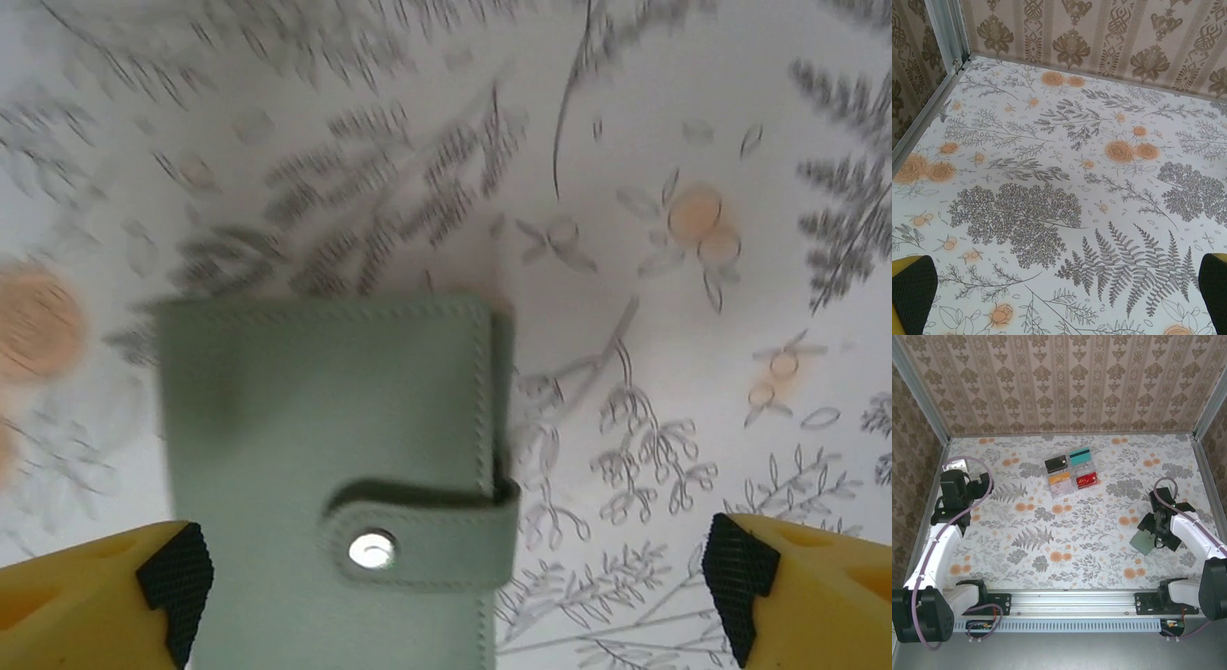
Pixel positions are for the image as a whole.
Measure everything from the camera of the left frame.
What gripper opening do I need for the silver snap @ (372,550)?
0.010 m
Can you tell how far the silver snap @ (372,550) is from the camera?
0.123 m
